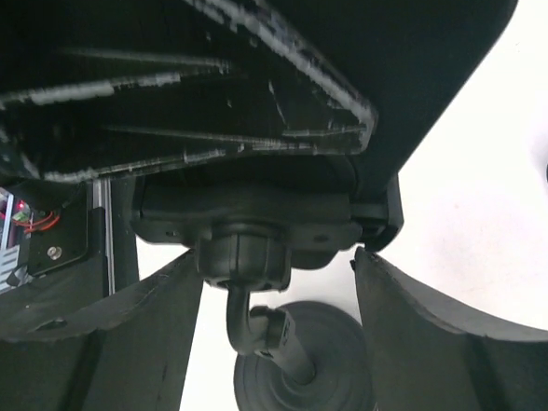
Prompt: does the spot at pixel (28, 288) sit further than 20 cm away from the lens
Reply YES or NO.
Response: YES

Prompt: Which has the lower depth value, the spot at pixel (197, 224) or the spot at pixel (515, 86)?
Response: The spot at pixel (197, 224) is closest.

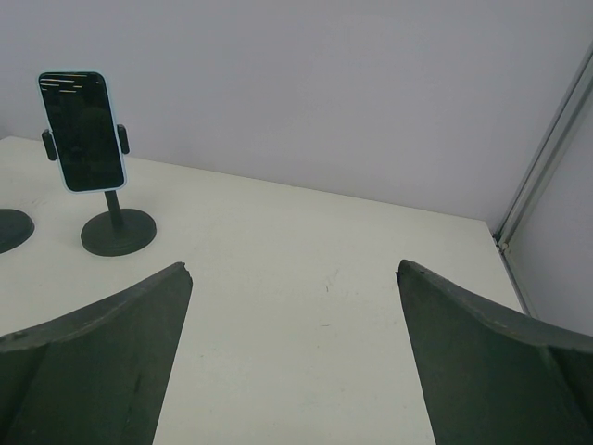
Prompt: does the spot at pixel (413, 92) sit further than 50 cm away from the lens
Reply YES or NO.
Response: YES

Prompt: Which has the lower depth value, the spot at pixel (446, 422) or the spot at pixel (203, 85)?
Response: The spot at pixel (446, 422) is closest.

